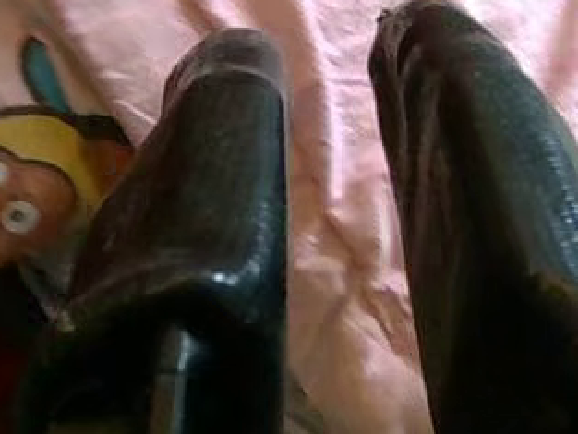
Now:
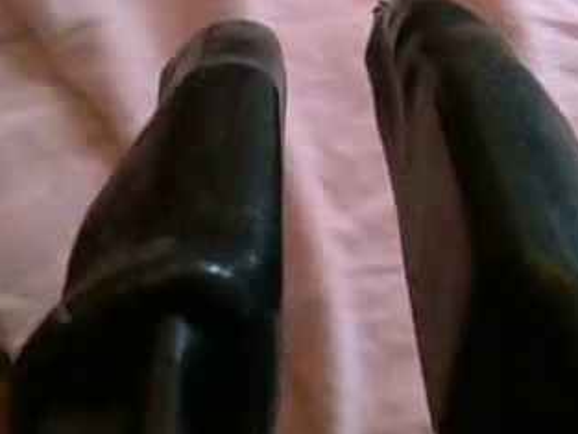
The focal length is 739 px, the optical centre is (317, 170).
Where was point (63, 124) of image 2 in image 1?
out of view
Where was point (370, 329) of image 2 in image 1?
[348, 112]
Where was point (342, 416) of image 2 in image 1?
[331, 165]
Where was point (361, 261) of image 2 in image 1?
[342, 70]
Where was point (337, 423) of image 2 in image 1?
[327, 169]
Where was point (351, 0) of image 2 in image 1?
out of view
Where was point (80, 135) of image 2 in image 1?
out of view
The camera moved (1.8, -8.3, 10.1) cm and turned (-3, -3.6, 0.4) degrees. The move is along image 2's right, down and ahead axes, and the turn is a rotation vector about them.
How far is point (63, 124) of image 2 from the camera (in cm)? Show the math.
In image 1: out of view, so can't triangulate
Depth ~ 19.5 cm
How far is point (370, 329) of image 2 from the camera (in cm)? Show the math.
In image 1: (348, 112)
Lens distortion: small
With the camera's turn undone = (348, 112) rotated by (3, 3.6, -0.4) degrees = (394, 72)
Shift in y = 72 - 329 = -257 px
Pixels from centre = 72 - 170 = -98 px
Depth = (focal length * move down - pixels from centre * move ahead) / shift = (739 * (-8.3) - (-98) * 10.1) / (-257) = (-6133.7 - (-989.8)) / (-257) = -5143.9 / (-257) = 20.0 cm
